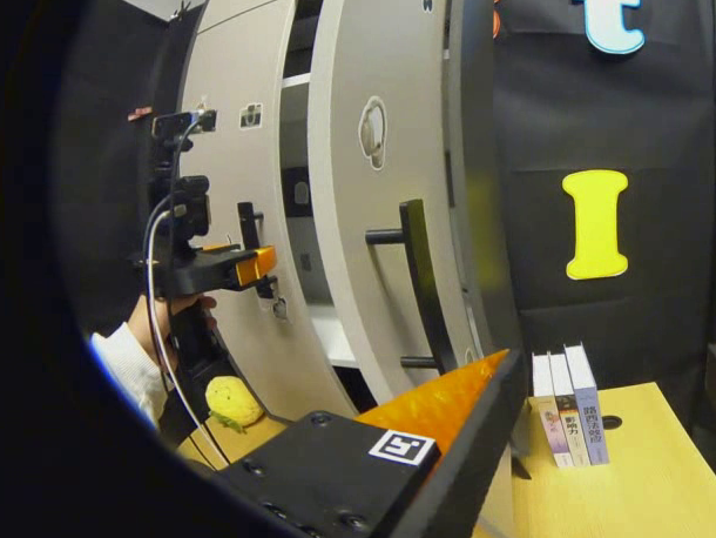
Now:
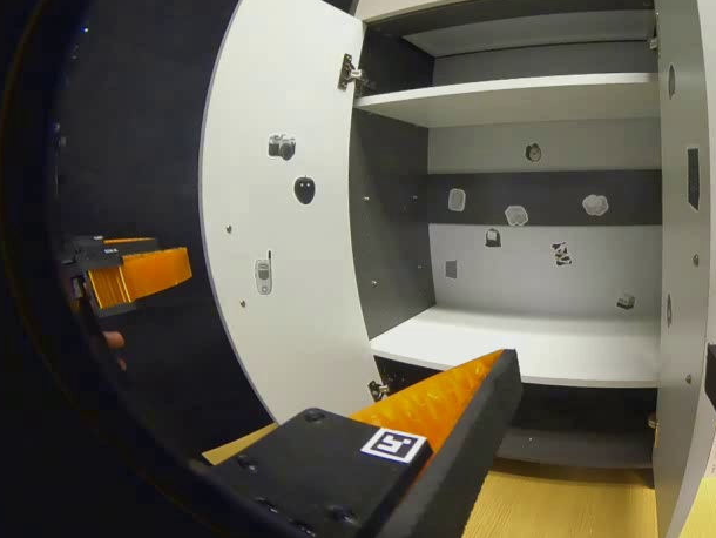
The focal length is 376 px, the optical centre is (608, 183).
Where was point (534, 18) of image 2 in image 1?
hidden
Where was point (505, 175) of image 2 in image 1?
hidden
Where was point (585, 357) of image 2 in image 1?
hidden
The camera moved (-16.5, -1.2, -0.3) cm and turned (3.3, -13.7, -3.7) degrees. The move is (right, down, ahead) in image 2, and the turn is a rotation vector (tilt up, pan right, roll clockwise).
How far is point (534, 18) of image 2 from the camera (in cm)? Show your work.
Match in image 1: hidden, so can't triangulate
Depth ≈ 53.5 cm
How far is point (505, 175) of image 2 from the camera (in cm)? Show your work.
Match in image 1: hidden, so can't triangulate
Depth ≈ 71.2 cm
